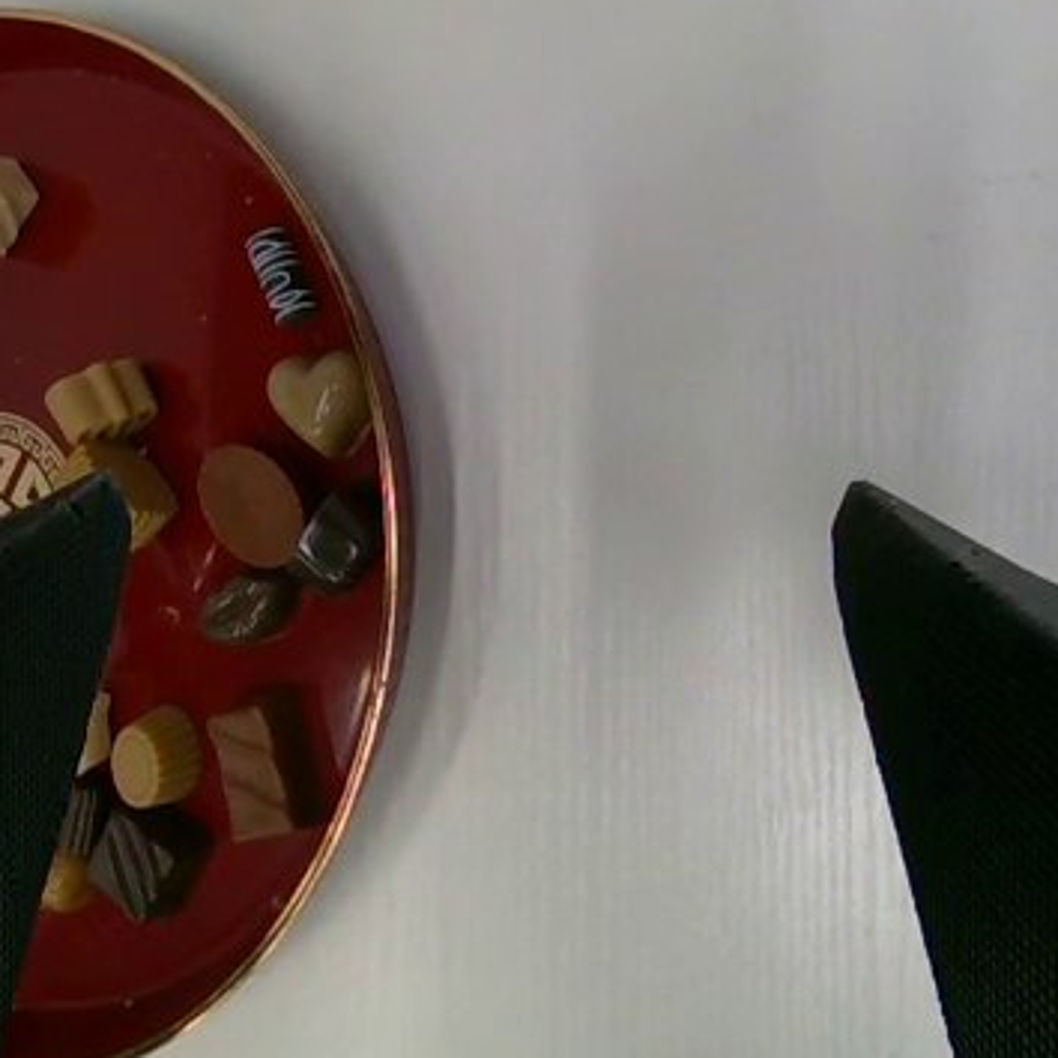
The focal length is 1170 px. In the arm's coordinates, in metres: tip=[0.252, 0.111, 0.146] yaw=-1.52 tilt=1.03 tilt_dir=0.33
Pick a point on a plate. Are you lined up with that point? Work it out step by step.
Plate: at (135, 159)
Spot straight below the gripper: (727, 497)
Offset right in the image ≈ -0.169 m
Offset up in the image ≈ 0.096 m
Image right, in the arm's axes = (cos(yaw), sin(yaw)) = (cos(-1.52), sin(-1.52)) = (0.051, -0.999)
Image up, in the arm's axes = (-sin(yaw), cos(yaw)) = (0.999, 0.051)
Move = offset right * image right + offset up * image up = -0.169 * (0.051, -0.999) + 0.096 * (0.999, 0.051) = (0.087, 0.174) m
New position = tip + move = (0.252, 0.111) + (0.087, 0.174) = (0.339, 0.285) m
Distance to move = sqrt(0.087^2 + 0.174^2) = 0.195 m
Lined up (within 0.02 m)? 0.195 >= 0.02, so no
